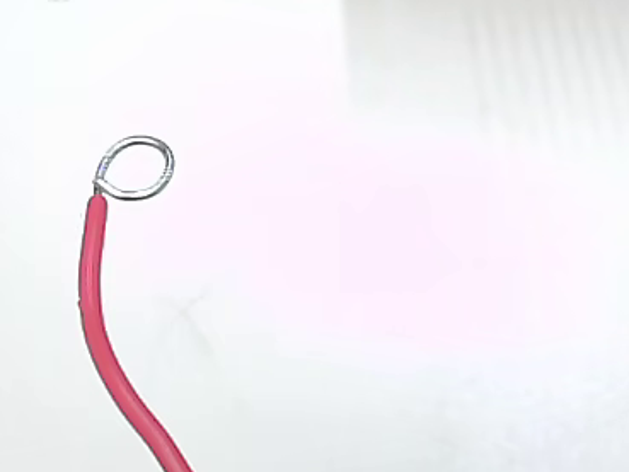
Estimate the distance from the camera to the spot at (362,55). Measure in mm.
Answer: 374
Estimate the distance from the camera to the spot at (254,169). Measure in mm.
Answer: 352
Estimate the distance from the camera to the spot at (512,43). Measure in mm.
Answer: 381
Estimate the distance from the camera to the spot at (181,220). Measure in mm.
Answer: 342
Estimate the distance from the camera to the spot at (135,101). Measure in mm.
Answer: 361
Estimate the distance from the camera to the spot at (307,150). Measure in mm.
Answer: 355
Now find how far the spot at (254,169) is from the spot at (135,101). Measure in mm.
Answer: 45
